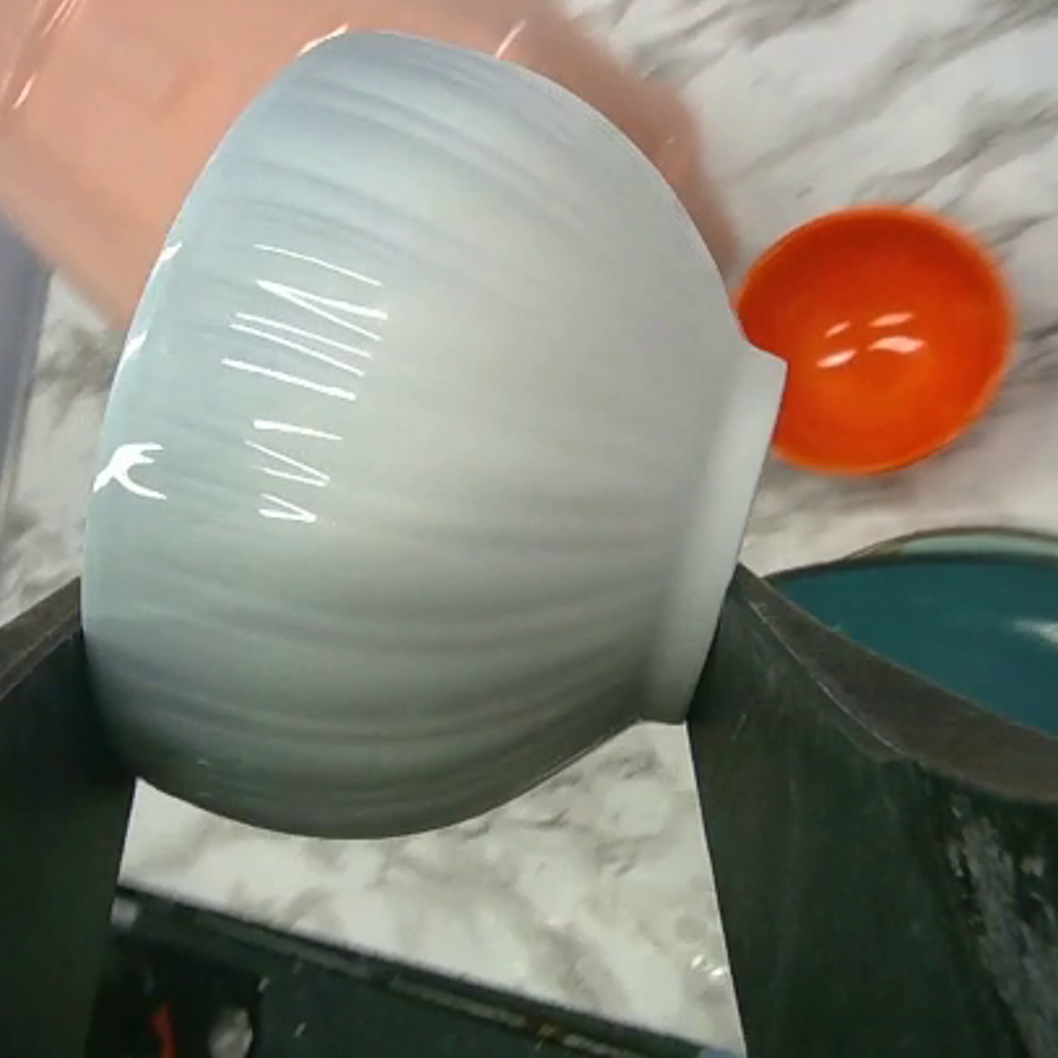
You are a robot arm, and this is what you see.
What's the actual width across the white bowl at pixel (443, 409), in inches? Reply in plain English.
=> The real width of the white bowl at pixel (443, 409) is roughly 2.8 inches.
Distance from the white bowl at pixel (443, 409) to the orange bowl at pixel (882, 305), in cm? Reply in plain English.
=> A string stretched from the orange bowl at pixel (882, 305) to the white bowl at pixel (443, 409) would measure 37.8 centimetres.
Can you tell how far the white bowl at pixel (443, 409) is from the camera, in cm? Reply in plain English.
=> The depth of the white bowl at pixel (443, 409) is 10.1 centimetres.
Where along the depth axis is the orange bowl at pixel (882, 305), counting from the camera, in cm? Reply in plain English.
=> From the lens, the orange bowl at pixel (882, 305) is about 43.0 centimetres away.
